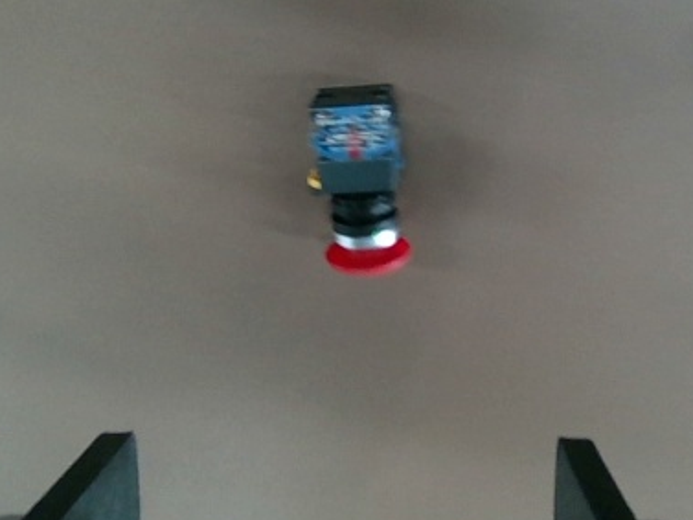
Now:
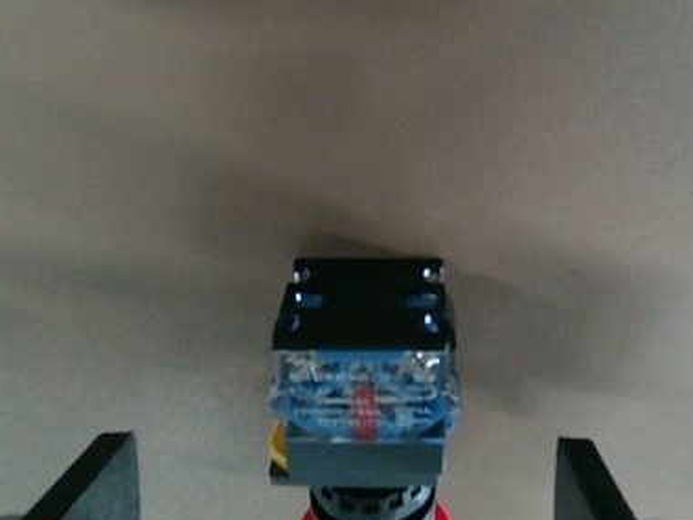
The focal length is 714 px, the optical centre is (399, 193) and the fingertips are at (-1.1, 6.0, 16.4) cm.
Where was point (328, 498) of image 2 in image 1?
[339, 205]
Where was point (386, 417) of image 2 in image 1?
[364, 145]
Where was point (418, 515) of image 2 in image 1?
[386, 215]
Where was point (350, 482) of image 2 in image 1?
[349, 189]
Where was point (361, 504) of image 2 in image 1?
[355, 204]
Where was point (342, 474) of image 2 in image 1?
[345, 183]
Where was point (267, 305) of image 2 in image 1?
[305, 108]
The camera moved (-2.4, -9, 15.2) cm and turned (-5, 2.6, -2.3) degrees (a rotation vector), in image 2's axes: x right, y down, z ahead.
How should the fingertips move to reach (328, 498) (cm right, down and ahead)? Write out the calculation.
In image 1: (339, 205)
Lens distortion: small
Corrected for the turn = (339, 205) rotated by (5, -2.6, 2.3) degrees = (307, 139)
Parallax in y = 139 - 498 = -359 px
Pixels from centre = 139 - 193 = -54 px
Depth = (focal length · move down - pixels from centre · move ahead) / parallax = (714 · (-9) - (-54) · 15.2) / (-359) = (-6426 - (-820.8)) / (-359) = -5605.2 / (-359) = 15.6 cm
Right of the camera = (x - centre x) · depth / focal length = (328 - 399) · 15.6 / 714 = -1.6 cm
Down from the camera = (y - centre y) · depth / focal length = (498 - 193) · 15.6 / 714 = 6.7 cm
Offset = (right, down, depth) - fingertips = (-1.6, 6.7, 15.6) - (-1.1, 6.0, 16.4) = (-0.5, 0.7, -0.8) cm
Between the fingers? yes
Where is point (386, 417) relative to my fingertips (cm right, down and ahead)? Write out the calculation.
In image 1: (364, 145)
Lens distortion: small
Corrected for the turn = (364, 145) rotated by (5, -2.6, 2.3) degrees = (334, 80)
Parallax in y = 80 - 417 = -337 px
Pixels from centre = 80 - 193 = -113 px
Depth = (focal length · move down - pixels from centre · move ahead) / parallax = (714 · (-9) - (-113) · 15.2) / (-337) = (-6426 - (-1717.6)) / (-337) = -4708.4 / (-337) = 14.0 cm
Right of the camera = (x - centre x) · depth / focal length = (386 - 399) · 14.0 / 714 = -0.3 cm
Down from the camera = (y - centre y) · depth / focal length = (417 - 193) · 14.0 / 714 = 4.4 cm
Offset = (right, down, depth) - fingertips = (-0.3, 4.4, 14.0) - (-1.1, 6.0, 16.4) = (0.8, -1.6, -2.4) cm
Between the fingers? no
